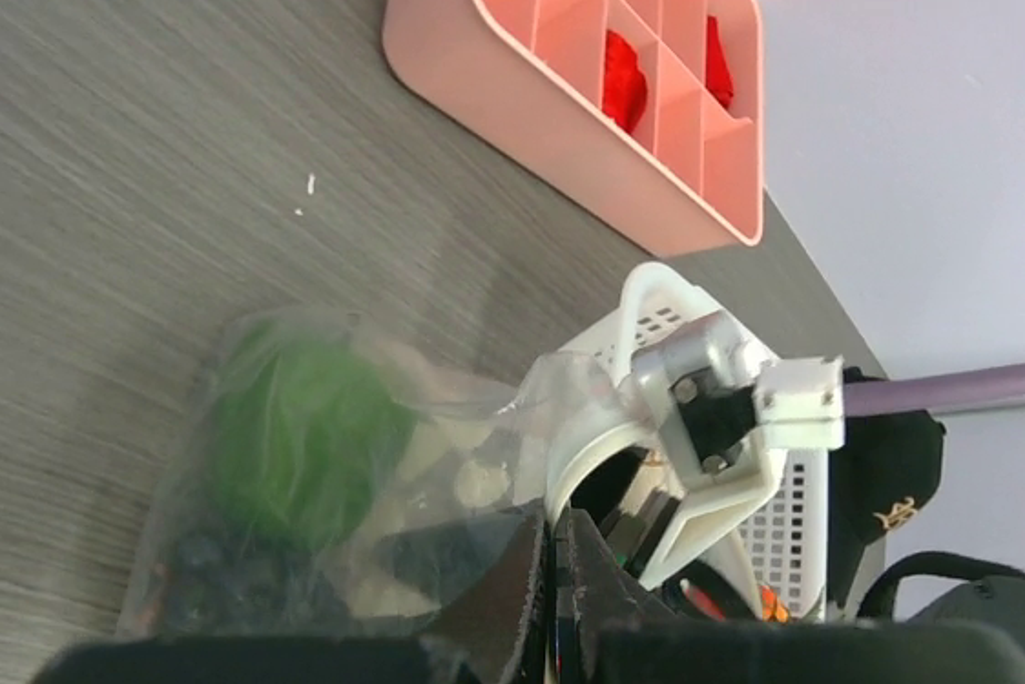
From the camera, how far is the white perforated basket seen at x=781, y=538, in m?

0.534 m

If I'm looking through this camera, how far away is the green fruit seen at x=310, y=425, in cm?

32.1 cm

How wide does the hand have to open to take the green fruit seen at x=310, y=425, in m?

0.079 m

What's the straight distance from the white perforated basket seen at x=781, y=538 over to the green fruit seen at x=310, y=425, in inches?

14.0 in

